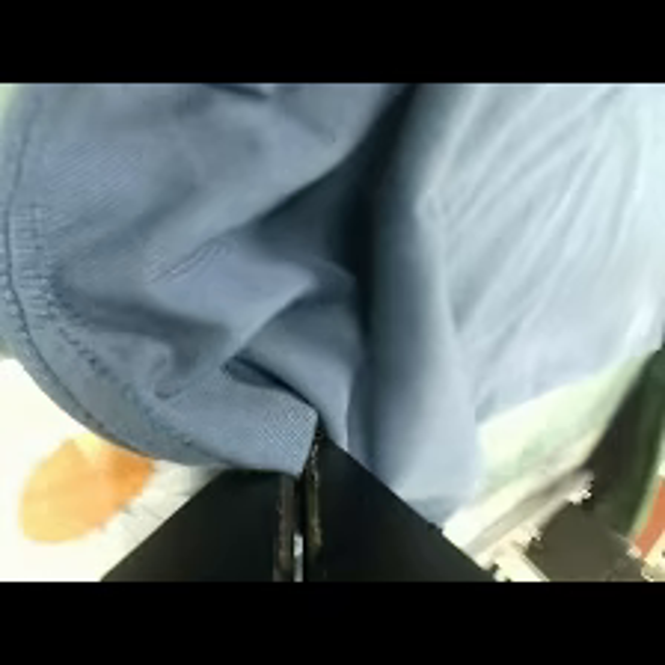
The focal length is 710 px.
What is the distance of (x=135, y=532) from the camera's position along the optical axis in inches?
7.92

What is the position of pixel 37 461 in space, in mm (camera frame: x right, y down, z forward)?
(-61, 27, 161)

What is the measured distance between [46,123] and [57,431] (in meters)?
0.073

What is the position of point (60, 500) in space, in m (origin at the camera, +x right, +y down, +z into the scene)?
(-0.060, 0.038, 0.173)

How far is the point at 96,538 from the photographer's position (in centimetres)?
19.0

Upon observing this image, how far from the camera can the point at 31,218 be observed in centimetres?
12.0

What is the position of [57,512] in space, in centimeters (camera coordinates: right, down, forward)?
(-6.2, 4.1, 17.4)

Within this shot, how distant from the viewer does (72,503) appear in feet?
0.579

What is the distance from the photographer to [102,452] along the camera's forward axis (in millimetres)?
175

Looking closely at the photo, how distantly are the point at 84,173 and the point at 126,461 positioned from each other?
8.5 cm

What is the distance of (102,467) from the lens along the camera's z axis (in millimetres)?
177

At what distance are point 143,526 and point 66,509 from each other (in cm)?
3.2

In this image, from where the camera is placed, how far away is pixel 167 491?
0.202 m

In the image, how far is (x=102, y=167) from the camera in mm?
125

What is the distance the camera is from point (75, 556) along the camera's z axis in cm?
18.8
